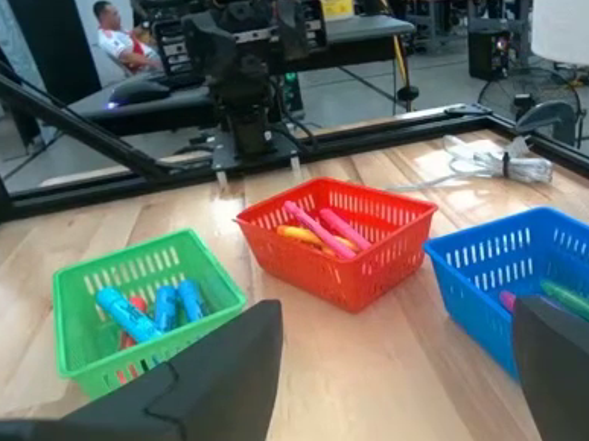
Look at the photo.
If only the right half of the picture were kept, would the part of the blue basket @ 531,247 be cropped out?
No.
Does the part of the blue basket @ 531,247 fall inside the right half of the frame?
Yes.
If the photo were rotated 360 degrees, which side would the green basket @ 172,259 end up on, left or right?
Left.
